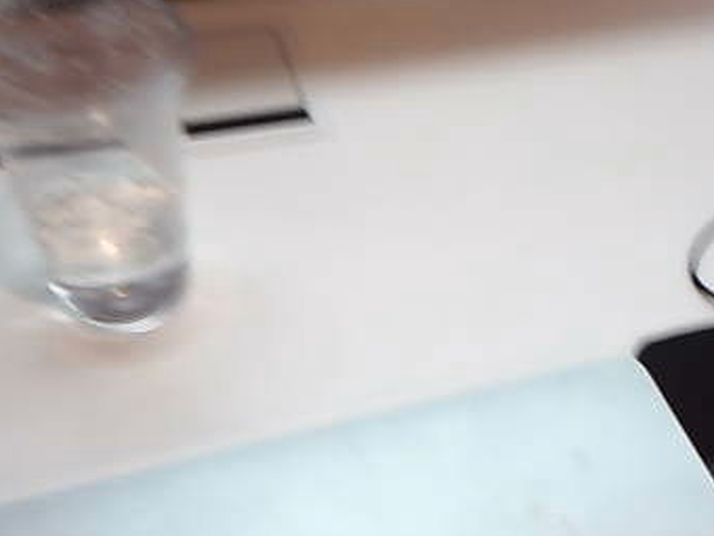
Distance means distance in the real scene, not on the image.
<question>Compute the norm of the vector from the spot at x=603, y=110 to the spot at x=334, y=192. No need to be exact. Reply in plain English.</question>
<answer>A straight line from the spot at x=603, y=110 to the spot at x=334, y=192 would be 19 cm long.</answer>
<question>I want to know how far the spot at x=334, y=192 is from the camera. No need to be exact. Reply in plain English.</question>
<answer>In this image, the depth of the spot at x=334, y=192 is roughly 55 cm.</answer>
<question>Does the spot at x=706, y=268 or the spot at x=122, y=528 sit farther from the camera? Reply in plain English.</question>
<answer>Of the spot at x=706, y=268 and the spot at x=122, y=528, the one farther from the camera is the spot at x=706, y=268.</answer>
<question>Tell me if the spot at x=635, y=28 is farther away than the spot at x=85, y=291. Yes or no?</question>
<answer>yes</answer>
